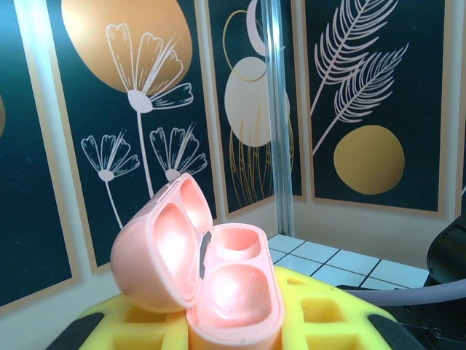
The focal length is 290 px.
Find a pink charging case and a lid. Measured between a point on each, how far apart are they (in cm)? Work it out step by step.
Pink charging case: pixel (234, 304), depth ≈ 7.0 cm
Lid: pixel (164, 240), depth ≈ 6.8 cm
Gap across the image ≈ 2.3 cm
Depth gap = 7.0 - 6.8 = 0.2 cm
Straight-line distance = √(gap across the image² + depth gap²) = √(2.3² + 0.2²) = 2.3 cm
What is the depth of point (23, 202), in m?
0.444
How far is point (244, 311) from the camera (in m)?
0.067
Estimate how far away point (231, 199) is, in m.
0.779
